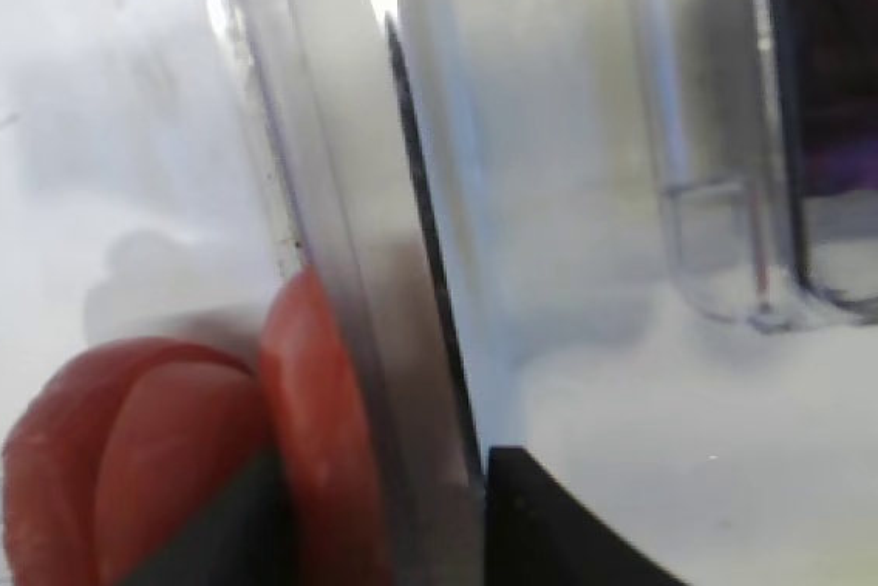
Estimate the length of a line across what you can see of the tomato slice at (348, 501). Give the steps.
True span ~ 1.2 cm
Edge pixels: (298, 510), (378, 497)
Apparent span = sqrt((378 - 298)**2 + (510 - 497)**2) = 81 px
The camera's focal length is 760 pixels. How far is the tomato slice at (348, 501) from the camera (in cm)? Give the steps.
Depth = focal length * true span / apparent span = 760 * 1.2 / 81 = 11.3 cm
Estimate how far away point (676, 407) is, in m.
0.156
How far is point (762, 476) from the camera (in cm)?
15.9
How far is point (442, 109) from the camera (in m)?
0.143
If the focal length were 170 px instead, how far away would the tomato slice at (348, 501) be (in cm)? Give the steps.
Depth = focal length * true span / apparent span = 170 * 1.2 / 81 = 2.5 cm
